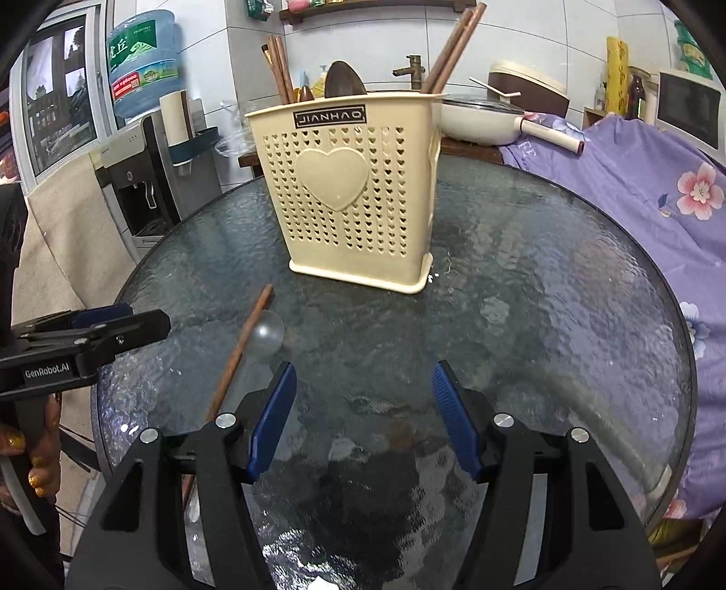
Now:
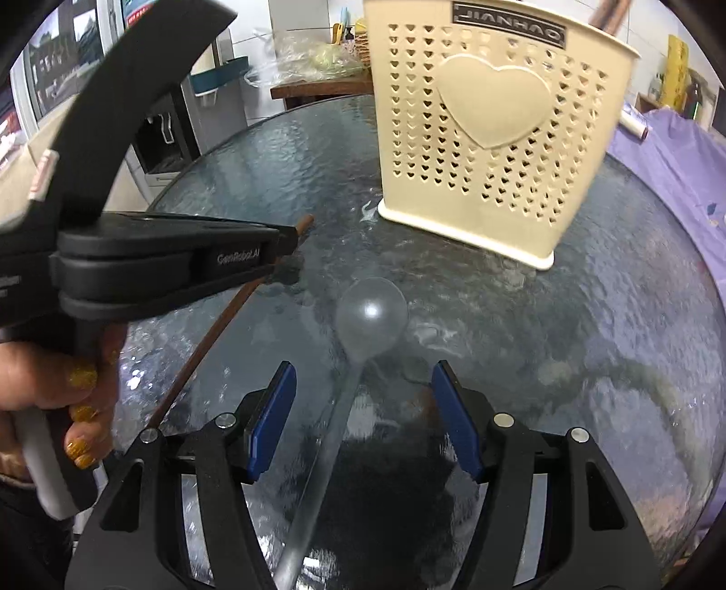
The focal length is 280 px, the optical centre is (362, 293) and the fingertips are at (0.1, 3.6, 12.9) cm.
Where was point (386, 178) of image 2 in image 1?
[288, 241]
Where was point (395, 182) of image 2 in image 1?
[294, 244]
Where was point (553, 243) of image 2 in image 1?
[413, 270]
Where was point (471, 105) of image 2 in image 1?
[319, 184]
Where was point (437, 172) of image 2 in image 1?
[316, 233]
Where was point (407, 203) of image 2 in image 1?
[307, 258]
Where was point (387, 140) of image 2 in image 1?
[281, 216]
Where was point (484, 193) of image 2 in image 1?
[348, 243]
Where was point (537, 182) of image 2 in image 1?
[381, 226]
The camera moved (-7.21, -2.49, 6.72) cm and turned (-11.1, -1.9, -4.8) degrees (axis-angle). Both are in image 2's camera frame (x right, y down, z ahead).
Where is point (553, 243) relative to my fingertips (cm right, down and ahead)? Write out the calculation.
Match in image 1: (413, 270)
Lens distortion: too large to triangulate
Depth by eye ≈ 14.9 cm
Right of the camera ≈ 12.4 cm
Down from the camera ≈ -3.3 cm
Offset = (right, down, depth) - fingertips = (12.4, -3.3, 14.9) - (0.1, 3.6, 12.9) = (12.3, -6.9, 2.0) cm
Would closing now pinch that exact spot? no
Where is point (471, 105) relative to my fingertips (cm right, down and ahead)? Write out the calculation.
Match in image 1: (319, 184)
Lens distortion: too large to triangulate
Depth by eye ≈ 11.0 cm
Right of the camera ≈ 5.5 cm
Down from the camera ≈ -9.5 cm
Offset = (right, down, depth) - fingertips = (5.5, -9.5, 11.0) - (0.1, 3.6, 12.9) = (5.4, -13.1, -1.9) cm
Would closing now pinch that exact spot? no
